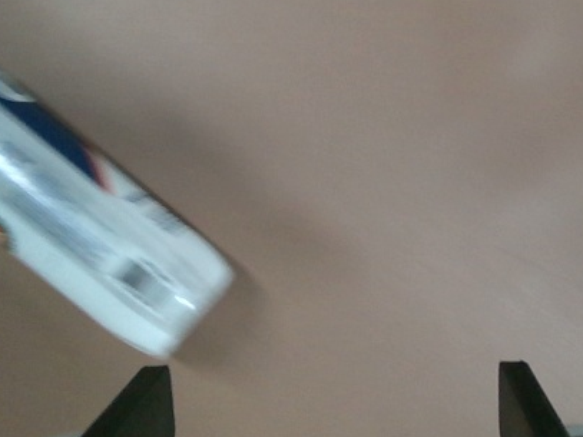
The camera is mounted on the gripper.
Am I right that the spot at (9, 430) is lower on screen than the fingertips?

Yes.

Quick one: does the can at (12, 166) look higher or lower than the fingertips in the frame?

Higher.

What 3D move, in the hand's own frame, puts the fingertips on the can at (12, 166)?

18.6 centimeters left, then 4.5 centimeters up, then 14.6 centimeters forward.

